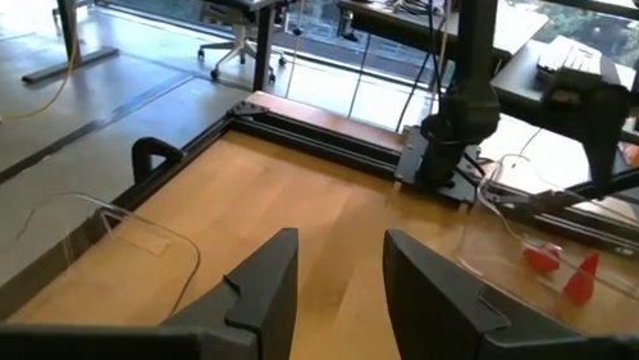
1. What's the as-the-crow-flies distance from the spot at pixel (302,74) to the spot at pixel (264,304), in mm? No need to be exact. Answer in JSON.
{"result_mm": 2951}
2. How far is the spot at pixel (360,260) from where the picture was taken, in mm? No need to be exact. Answer in JSON.
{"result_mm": 529}
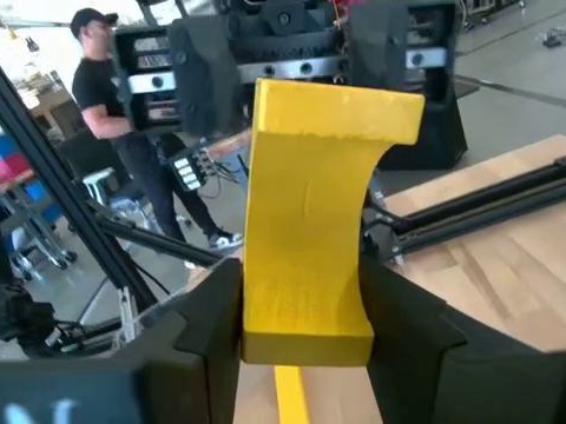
3. What's the as-the-crow-flies distance from the spot at pixel (58,86) to the spot at pixel (229,121), in mm? No need to be exact. Answer in JSON.
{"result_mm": 4733}
4. How far is the spot at pixel (221,319) from where the picture was taken, in mm? No need to be exact. Answer in JSON.
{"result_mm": 69}
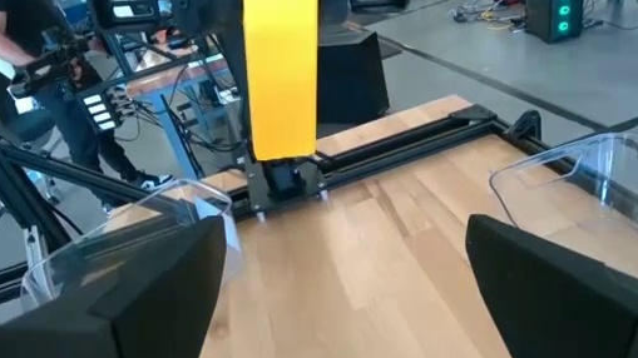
5. What's the as-the-crow-flies distance from the spot at pixel (364,120) to the spot at pixel (29,248), in mm? No need to be exact. Answer in JSON.
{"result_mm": 2242}
6. How far is the spot at pixel (611,36) from where the picture was taken, in mm? No need to be exact. Answer in JSON.
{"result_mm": 3031}
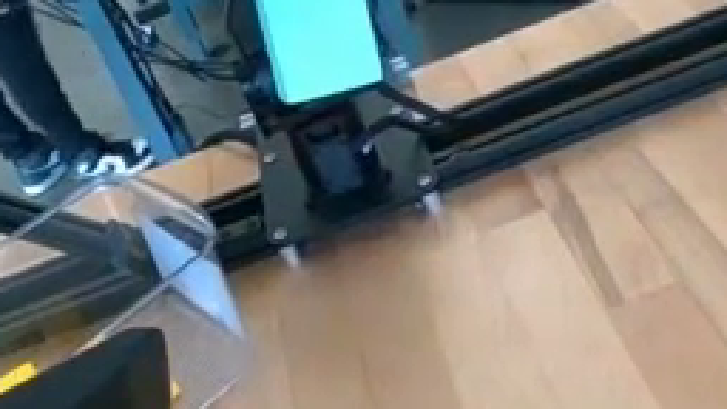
7. What's the as-the-crow-flies distance from the spot at pixel (464,205) to the spot at pixel (188,55), in mm? No need to be exact. Answer in JSON.
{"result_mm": 1959}
8. How far is the spot at pixel (188,55) from where the picture was taken, in mm? No need to be exact. Answer in JSON.
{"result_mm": 2482}
